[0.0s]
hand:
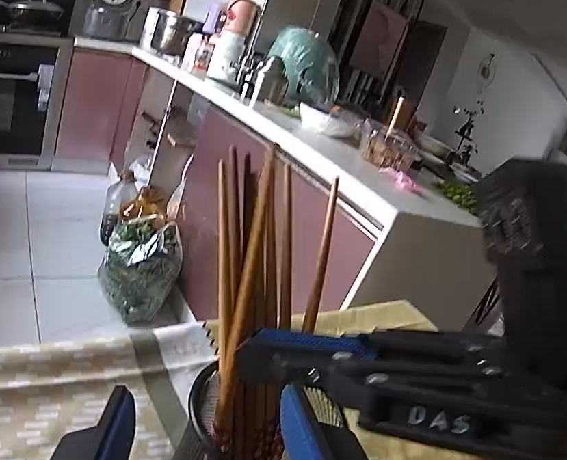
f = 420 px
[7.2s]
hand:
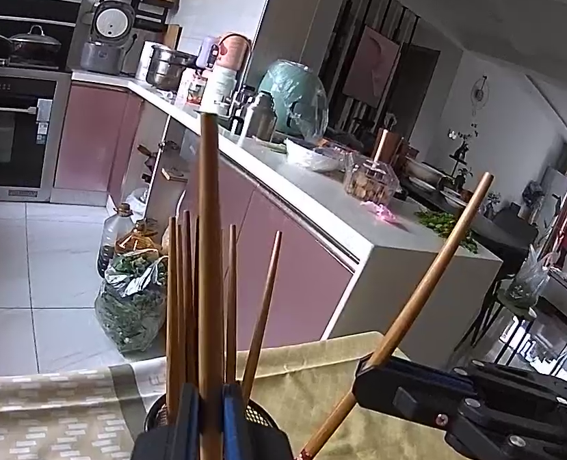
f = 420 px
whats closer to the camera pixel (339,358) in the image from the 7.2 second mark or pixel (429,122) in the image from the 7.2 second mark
Pixel (339,358) in the image from the 7.2 second mark is in front.
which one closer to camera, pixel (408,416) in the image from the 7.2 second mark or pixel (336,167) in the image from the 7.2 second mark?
Pixel (408,416) in the image from the 7.2 second mark is closest.
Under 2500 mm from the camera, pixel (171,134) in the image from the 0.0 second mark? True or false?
true
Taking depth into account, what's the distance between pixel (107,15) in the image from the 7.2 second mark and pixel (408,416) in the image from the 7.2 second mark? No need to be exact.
Looks like 2723 mm.
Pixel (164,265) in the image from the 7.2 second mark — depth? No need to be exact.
The depth is 1381 mm.
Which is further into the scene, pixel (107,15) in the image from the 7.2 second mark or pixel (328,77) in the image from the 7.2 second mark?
pixel (328,77) in the image from the 7.2 second mark
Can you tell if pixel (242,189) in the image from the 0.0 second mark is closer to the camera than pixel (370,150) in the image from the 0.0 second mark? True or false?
true
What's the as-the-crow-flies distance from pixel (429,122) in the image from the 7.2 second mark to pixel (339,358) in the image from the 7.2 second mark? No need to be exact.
Roughly 4576 mm.
